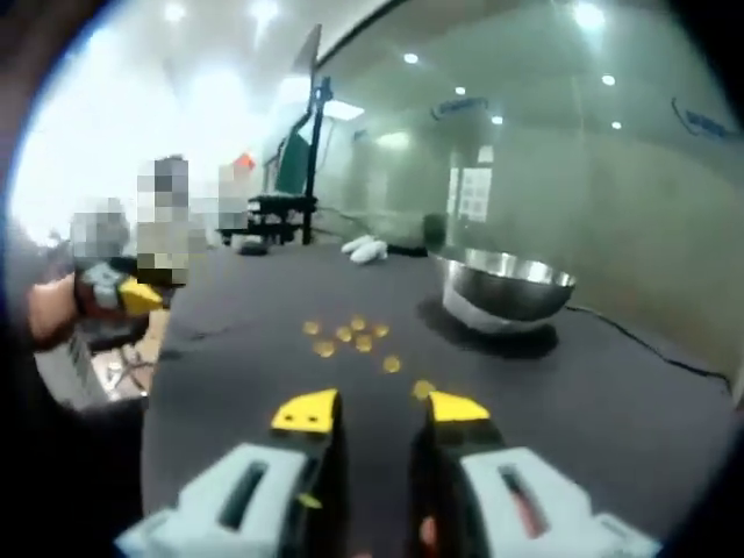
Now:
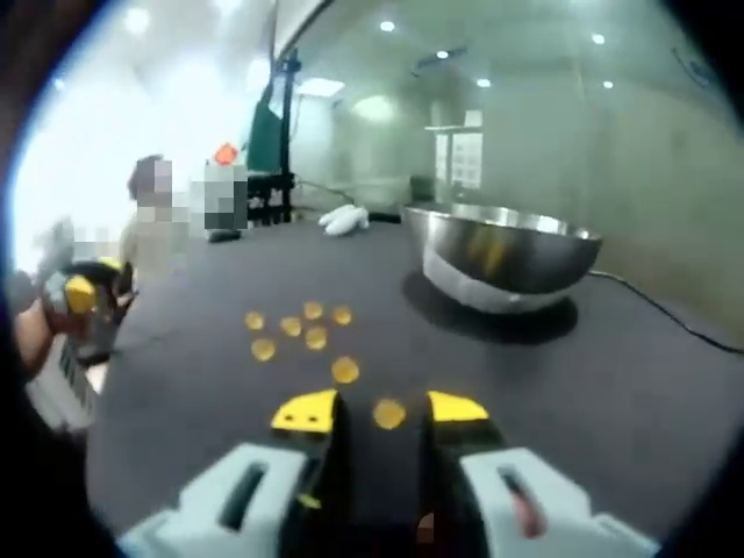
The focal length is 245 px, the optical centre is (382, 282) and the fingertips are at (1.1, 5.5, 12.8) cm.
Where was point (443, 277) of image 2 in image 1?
[457, 306]
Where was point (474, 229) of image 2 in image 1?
[481, 276]
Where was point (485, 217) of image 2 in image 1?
[490, 266]
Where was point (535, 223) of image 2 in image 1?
[527, 269]
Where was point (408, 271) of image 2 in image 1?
[426, 299]
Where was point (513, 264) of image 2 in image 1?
[505, 299]
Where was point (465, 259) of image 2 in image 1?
[473, 295]
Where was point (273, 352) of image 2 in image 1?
[333, 352]
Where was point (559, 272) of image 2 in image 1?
[540, 306]
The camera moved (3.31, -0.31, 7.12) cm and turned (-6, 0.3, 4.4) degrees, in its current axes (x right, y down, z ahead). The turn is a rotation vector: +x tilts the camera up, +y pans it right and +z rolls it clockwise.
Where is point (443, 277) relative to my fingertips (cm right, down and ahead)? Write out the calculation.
Match in image 1: (457, 306)
Lens distortion: too large to triangulate
Estimated depth ≈ 18.5 cm
Right of the camera = (x - centre x) × depth / focal length = (443 - 382) × 18.5 / 245 = 4.6 cm
Down from the camera = (y - centre y) × depth / focal length = (277 - 282) × 18.5 / 245 = -0.4 cm
Offset = (right, down, depth) - fingertips = (4.6, -0.4, 18.5) - (1.1, 5.5, 12.8) = (3.5, -5.9, 5.7) cm
Would closing now pinch that exact spot? no
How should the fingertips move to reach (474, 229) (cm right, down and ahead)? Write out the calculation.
Match in image 1: (481, 276)
Lens distortion: too large to triangulate
Estimated depth ≈ 13.9 cm
Right of the camera ≈ 5.6 cm
Down from the camera ≈ -3.2 cm
Offset = (right, down, depth) - fingertips = (5.6, -3.2, 13.9) - (1.1, 5.5, 12.8) = (4.5, -8.7, 1.1) cm
Would closing now pinch that exact spot? no
